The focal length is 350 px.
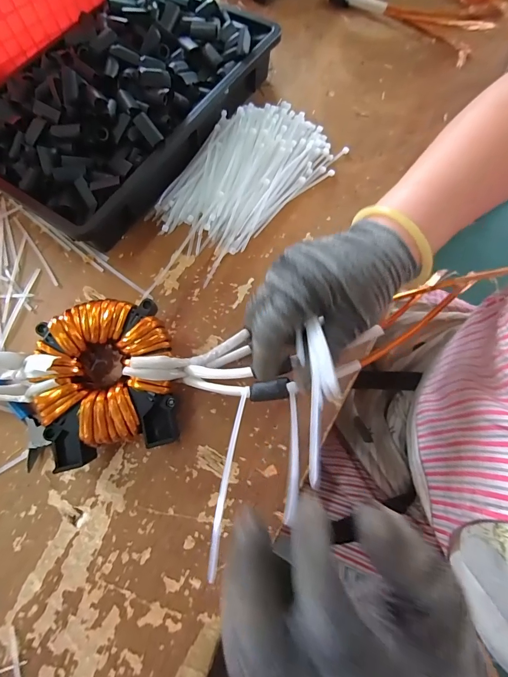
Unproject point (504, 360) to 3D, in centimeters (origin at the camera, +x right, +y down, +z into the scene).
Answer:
(16.1, 1.1, 23.5)

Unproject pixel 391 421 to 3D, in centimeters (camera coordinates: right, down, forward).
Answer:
(16.7, 9.6, 45.1)

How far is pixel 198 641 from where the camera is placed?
0.946ft

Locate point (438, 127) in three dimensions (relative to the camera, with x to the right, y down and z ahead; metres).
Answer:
(0.236, -0.275, 0.426)

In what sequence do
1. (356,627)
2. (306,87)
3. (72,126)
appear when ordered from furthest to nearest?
(306,87) > (72,126) > (356,627)

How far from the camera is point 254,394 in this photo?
0.906 feet

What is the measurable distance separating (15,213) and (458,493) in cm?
51.6

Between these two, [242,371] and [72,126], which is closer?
[242,371]

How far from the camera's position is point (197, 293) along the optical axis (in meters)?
0.364

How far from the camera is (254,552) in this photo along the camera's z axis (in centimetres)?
15.1

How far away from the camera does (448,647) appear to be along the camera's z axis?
16.3 cm

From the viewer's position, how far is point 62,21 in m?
0.399

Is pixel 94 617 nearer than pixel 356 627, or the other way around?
pixel 356 627

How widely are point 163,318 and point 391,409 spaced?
1.002 feet

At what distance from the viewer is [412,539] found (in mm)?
157

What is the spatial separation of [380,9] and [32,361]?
25.70 inches

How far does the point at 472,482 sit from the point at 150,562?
9.82 inches

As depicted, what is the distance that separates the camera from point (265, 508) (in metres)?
0.313

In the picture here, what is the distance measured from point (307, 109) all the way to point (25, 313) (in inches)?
16.88

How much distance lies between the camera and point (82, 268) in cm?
37.1

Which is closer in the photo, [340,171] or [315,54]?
[340,171]

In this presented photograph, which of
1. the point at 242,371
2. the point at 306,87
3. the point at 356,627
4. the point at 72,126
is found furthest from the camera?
the point at 306,87

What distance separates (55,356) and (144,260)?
0.145m
